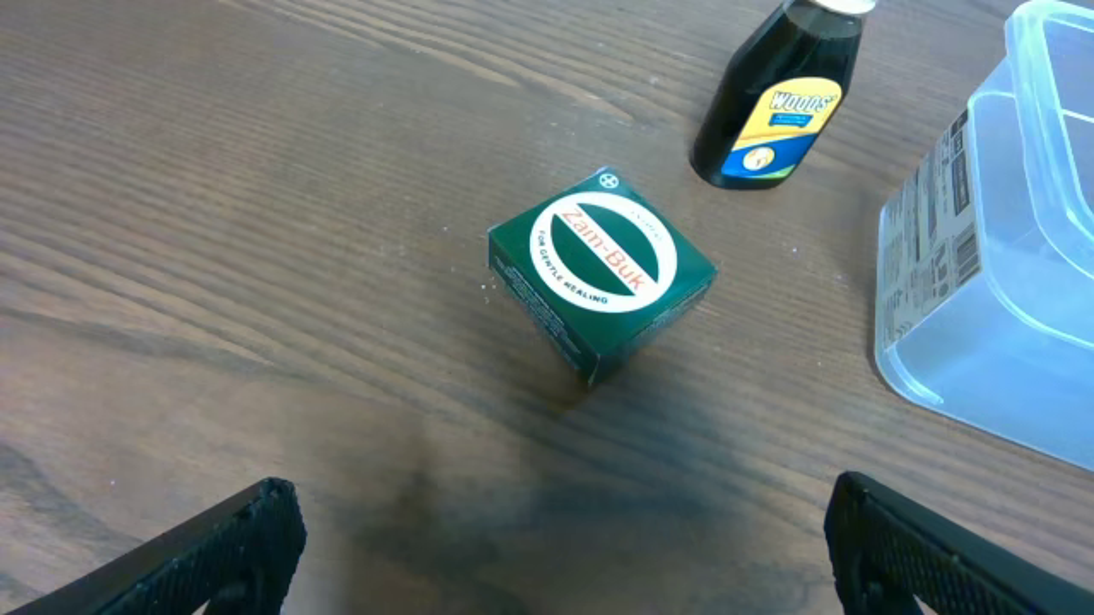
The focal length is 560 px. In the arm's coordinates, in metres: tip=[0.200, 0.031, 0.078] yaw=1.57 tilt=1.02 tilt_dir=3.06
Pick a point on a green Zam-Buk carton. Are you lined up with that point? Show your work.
Green Zam-Buk carton: pixel (602, 281)
Spot straight below the gripper: (506, 572)
Offset right in the picture ≈ 0.028 m
Offset up in the picture ≈ 0.094 m
Picture right, in the arm's axes = (cos(yaw), sin(yaw)) = (cos(1.57), sin(1.57)) = (0.001, 1.000)
Picture up, in the arm's axes = (-sin(yaw), cos(yaw)) = (-1.000, 0.001)
Move = offset right × picture right + offset up × picture up = 0.028 × (0.001, 1.000) + 0.094 × (-1.000, 0.001) = (-0.094, 0.028) m
New position = tip + move = (0.200, 0.031) + (-0.094, 0.028) = (0.106, 0.059) m
Distance to move = √((-0.094)² + 0.028²) = 0.098 m
Lined up (within 0.02 m)? 0.098 ≥ 0.02, so no
